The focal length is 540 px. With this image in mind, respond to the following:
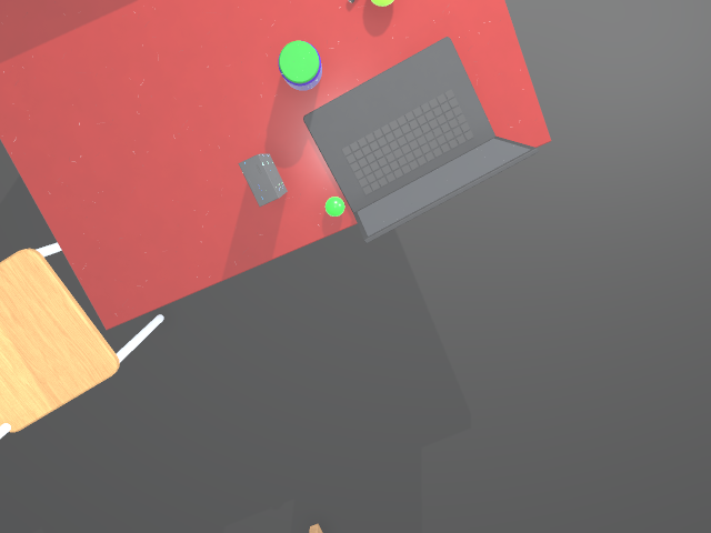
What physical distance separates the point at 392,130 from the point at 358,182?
0.13 m

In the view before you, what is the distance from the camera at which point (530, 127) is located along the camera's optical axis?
1.17 m

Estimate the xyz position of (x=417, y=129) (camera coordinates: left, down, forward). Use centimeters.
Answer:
(-13.2, -29.3, 115.1)

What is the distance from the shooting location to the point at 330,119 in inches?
44.93

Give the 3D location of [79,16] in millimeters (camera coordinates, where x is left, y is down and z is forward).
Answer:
(560, -508, 1093)

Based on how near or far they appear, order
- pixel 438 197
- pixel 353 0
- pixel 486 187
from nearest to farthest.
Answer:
pixel 438 197
pixel 353 0
pixel 486 187

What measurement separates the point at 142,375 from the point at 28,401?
504mm

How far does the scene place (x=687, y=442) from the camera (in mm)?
2228

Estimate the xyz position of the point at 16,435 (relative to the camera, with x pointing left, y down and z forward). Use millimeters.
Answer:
(1333, 665, 2117)

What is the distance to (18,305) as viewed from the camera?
1.54 metres

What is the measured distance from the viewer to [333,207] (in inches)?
45.26

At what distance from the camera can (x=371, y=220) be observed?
106.8 centimetres

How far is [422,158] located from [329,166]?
20.2 cm

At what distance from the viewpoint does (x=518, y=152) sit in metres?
0.99

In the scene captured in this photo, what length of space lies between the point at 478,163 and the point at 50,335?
129.9 centimetres

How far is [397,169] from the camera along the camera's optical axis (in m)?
1.17

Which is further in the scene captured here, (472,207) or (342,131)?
(472,207)

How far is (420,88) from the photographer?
3.722 ft

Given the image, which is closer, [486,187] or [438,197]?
[438,197]

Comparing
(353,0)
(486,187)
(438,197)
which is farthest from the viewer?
(486,187)

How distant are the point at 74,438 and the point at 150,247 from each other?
4.418 feet

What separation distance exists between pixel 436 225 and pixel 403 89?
91.7 cm

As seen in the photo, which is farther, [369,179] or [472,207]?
[472,207]
